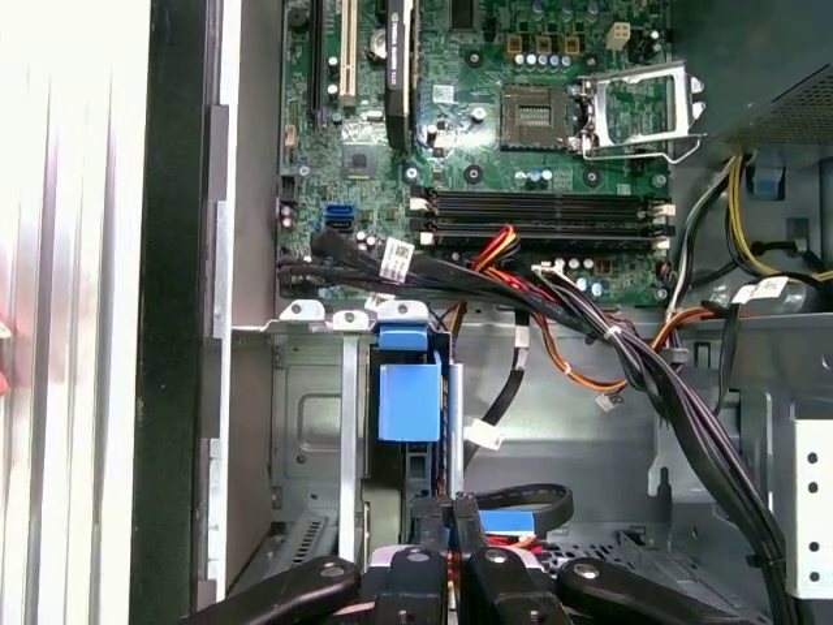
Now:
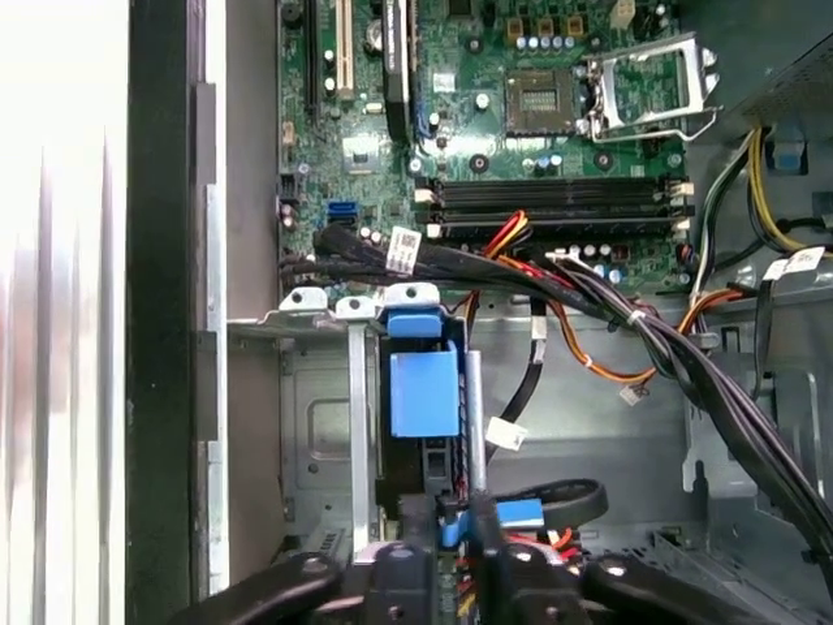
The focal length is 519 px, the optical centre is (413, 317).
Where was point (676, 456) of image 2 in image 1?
[644, 461]
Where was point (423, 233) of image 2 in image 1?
[416, 241]
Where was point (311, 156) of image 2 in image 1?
[312, 159]
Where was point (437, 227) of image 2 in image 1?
[430, 235]
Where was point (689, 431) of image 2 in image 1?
[656, 440]
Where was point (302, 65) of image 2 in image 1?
[307, 70]
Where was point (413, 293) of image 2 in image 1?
[404, 309]
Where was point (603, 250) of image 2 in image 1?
[586, 264]
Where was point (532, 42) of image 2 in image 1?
[530, 58]
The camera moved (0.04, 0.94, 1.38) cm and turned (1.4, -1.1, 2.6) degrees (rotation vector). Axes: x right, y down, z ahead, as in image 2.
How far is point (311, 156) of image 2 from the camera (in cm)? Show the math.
Match in image 1: (312, 159)
Lens distortion: small
With the camera's turn undone = (312, 159) rotated by (-1.4, 1.1, -2.6) degrees = (316, 178)
Shift in y = 178 - 156 = 22 px
Pixels from centre = 178 - 317 = -139 px
Depth = (focal length * move down - pixels from centre * move ahead) / shift = (519 * 0.94 - (-139) * 1.38) / 22 = (487.86 - (-191.82)) / 22 = 679.68 / 22 = 30.9 cm
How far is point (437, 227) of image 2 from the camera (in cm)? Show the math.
Match in image 1: (430, 235)
Lens distortion: small
With the camera's turn undone = (430, 235) rotated by (-1.4, 1.1, -2.6) degrees = (436, 247)
Shift in y = 247 - 227 = 20 px
Pixels from centre = 247 - 317 = -70 px
Depth = (focal length * move down - pixels from centre * move ahead) / shift = (519 * 0.94 - (-70) * 1.38) / 20 = (487.86 - (-96.6)) / 20 = 584.46 / 20 = 29.2 cm
